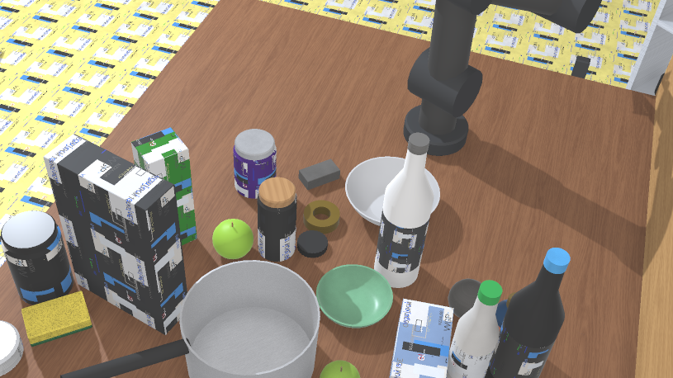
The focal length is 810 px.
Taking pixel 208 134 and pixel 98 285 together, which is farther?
pixel 208 134

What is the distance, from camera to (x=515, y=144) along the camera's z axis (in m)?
1.62

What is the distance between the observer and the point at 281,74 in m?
1.74

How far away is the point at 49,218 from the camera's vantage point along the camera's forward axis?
123.1 centimetres

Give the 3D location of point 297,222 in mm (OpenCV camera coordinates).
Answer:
(-69, 60, 1443)

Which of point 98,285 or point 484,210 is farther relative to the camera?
point 484,210

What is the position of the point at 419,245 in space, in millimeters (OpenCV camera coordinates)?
(133, 90, 1290)

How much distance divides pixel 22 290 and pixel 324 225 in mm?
500

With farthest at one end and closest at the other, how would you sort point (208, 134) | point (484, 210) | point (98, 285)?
point (208, 134) > point (484, 210) > point (98, 285)

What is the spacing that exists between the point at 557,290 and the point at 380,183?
20.39 inches

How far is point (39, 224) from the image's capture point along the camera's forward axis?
4.007ft

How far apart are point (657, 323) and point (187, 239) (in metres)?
0.77

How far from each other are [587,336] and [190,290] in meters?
0.64

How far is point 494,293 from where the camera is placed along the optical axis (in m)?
1.06

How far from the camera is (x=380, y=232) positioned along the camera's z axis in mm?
1300

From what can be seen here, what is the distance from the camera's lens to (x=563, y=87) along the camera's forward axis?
1767 mm

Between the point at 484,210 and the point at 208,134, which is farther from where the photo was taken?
the point at 208,134

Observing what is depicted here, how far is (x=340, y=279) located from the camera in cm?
134.2

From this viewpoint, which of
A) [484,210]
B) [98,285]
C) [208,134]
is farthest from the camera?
[208,134]

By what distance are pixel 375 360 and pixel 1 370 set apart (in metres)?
0.55

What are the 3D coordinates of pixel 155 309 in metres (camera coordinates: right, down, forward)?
(-0.273, 0.183, 1.223)

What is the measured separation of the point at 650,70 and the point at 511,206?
107.5cm

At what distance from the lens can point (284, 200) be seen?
127.3 cm
